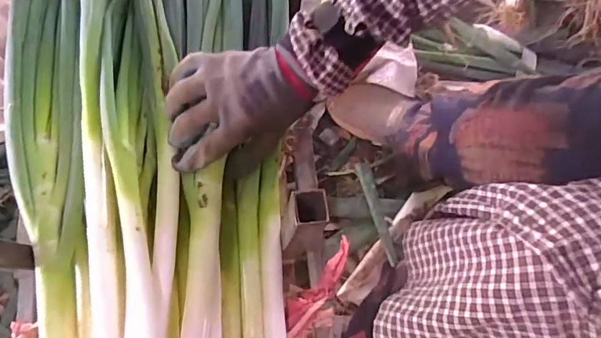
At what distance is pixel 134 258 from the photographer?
1.327 feet

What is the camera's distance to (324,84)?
411mm

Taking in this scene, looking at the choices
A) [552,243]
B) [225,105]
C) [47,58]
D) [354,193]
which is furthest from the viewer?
[354,193]

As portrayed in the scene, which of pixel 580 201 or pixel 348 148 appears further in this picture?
pixel 348 148

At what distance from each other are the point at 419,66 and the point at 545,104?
1.492ft

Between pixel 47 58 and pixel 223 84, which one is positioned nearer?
pixel 223 84

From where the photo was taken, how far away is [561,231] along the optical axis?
28.1 cm

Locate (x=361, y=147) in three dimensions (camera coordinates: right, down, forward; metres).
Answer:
(0.099, -0.037, 0.766)

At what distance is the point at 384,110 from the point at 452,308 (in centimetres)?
45.7

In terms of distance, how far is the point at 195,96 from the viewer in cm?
40.8

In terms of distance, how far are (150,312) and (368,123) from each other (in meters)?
0.47

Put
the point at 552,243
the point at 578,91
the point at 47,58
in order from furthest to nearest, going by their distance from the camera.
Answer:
the point at 47,58, the point at 578,91, the point at 552,243

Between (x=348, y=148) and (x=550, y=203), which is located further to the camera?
(x=348, y=148)

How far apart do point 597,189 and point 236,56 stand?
0.30 meters

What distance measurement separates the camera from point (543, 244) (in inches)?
10.86

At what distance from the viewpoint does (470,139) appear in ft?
1.15

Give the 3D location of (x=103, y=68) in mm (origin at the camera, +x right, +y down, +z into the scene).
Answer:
(-200, -102, 436)

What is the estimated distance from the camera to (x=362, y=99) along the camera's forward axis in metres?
0.75

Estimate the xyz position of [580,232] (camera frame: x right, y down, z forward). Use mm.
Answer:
(160, 37, 279)

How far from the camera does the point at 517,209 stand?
0.31 metres

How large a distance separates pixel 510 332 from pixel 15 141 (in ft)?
1.53

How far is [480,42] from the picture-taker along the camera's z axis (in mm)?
765

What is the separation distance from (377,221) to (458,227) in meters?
0.35
